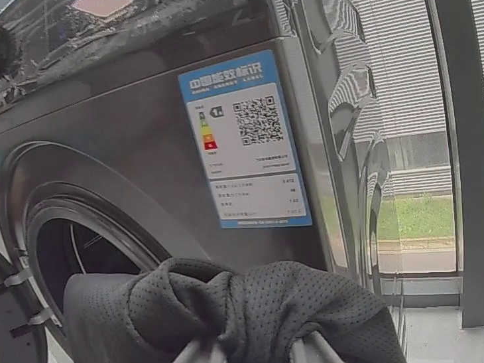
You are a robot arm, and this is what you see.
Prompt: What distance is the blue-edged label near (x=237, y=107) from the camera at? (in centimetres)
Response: about 20.6 centimetres

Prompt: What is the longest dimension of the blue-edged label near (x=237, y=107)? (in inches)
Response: about 4.2 inches

